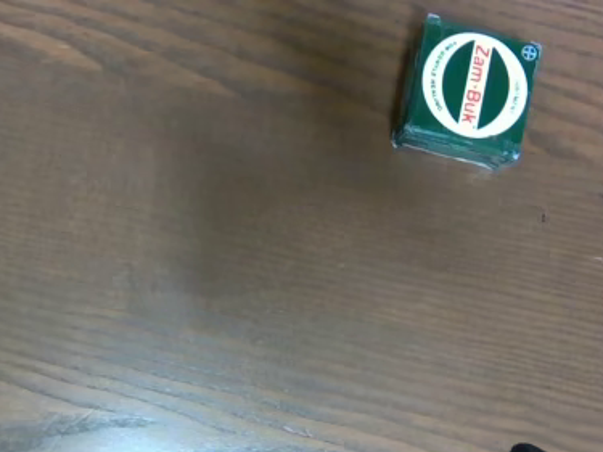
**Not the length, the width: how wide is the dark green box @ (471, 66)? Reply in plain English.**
Edge to edge, the dark green box @ (471, 66) spans 64 mm.

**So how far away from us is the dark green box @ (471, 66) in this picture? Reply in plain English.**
Along the camera's viewing axis, the dark green box @ (471, 66) is 268 mm out.

